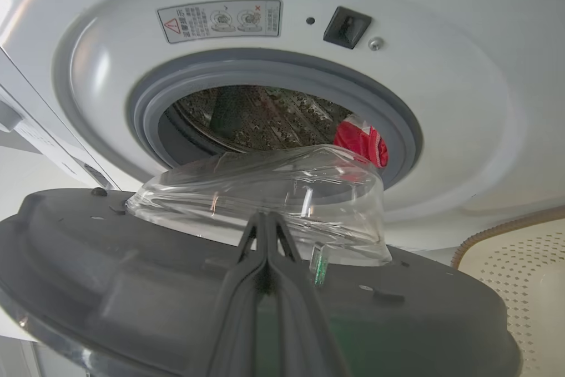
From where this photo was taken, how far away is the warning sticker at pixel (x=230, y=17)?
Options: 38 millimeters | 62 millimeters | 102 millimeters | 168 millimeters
168 millimeters
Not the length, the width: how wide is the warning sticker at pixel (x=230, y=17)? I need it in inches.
0.8 inches.
